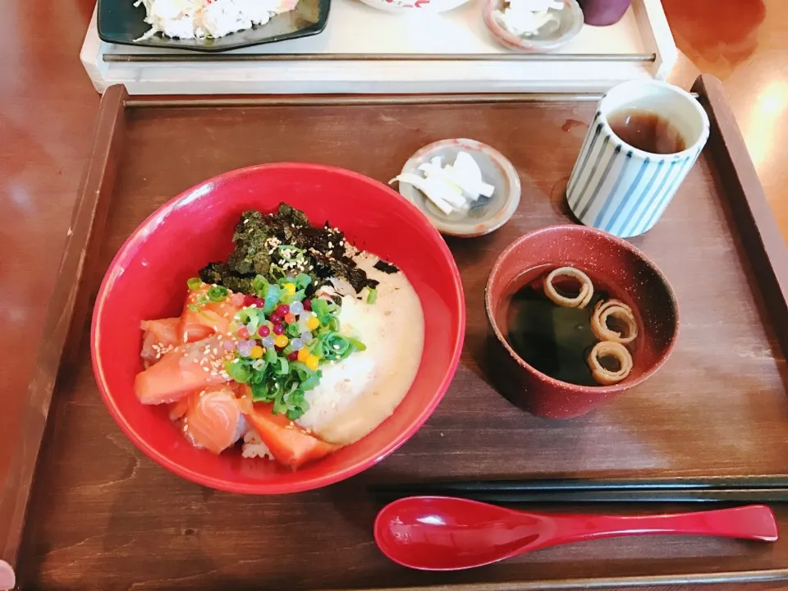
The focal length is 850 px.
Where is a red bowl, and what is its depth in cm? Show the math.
Location: (206, 242)
Endpoints: (94, 354), (452, 262)
Span in pixels = sqrt((452 - 94)**2 + (354 - 262)**2) = 370 px
Physical span ~ 17.5 cm
Depth = focal length * physical span / span in pixels = 850 * 17.5 / 370 = 40.2 cm
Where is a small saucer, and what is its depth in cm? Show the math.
Location: (484, 205)
Endpoints: (402, 167), (517, 205)
Span in pixels = sqrt((517 - 402)**2 + (205 - 167)**2) = 121 px
Physical span ~ 6.7 cm
Depth = focal length * physical span / span in pixels = 850 * 6.7 / 121 = 47.1 cm
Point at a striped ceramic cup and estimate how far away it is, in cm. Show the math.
Location: (630, 169)
Endpoints: (593, 226), (676, 87)
Span in pixels = sqrt((676 - 593)**2 + (226 - 87)**2) = 162 px
Physical span ~ 8.5 cm
Depth = focal length * physical span / span in pixels = 850 * 8.5 / 162 = 44.6 cm
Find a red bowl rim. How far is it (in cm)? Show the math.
Location: (300, 483)
Endpoints: (97, 378), (465, 309)
Span in pixels = sqrt((465 - 97)**2 + (378 - 309)**2) = 374 px
Physical span ~ 15.6 cm
Depth = focal length * physical span / span in pixels = 850 * 15.6 / 374 = 35.5 cm
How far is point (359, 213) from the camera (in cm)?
43.2
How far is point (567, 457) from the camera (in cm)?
40.6
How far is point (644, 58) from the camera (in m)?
0.544
